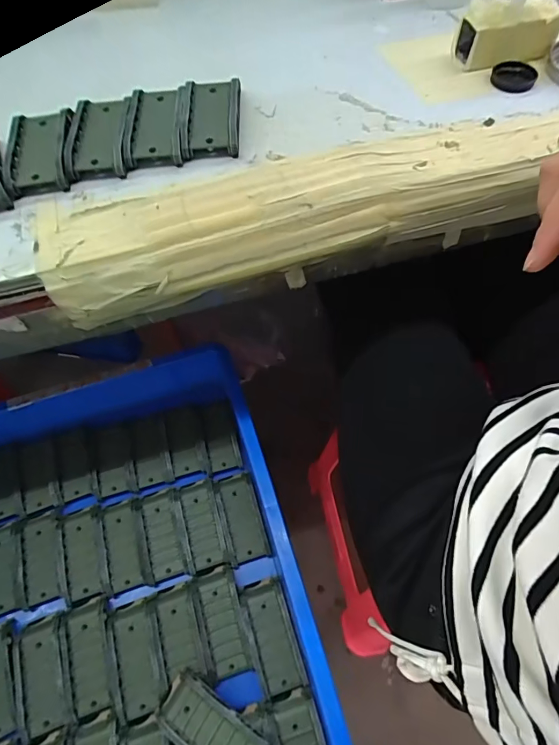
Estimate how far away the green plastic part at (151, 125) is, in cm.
34.2
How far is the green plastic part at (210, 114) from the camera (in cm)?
34.3
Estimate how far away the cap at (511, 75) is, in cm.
36.4
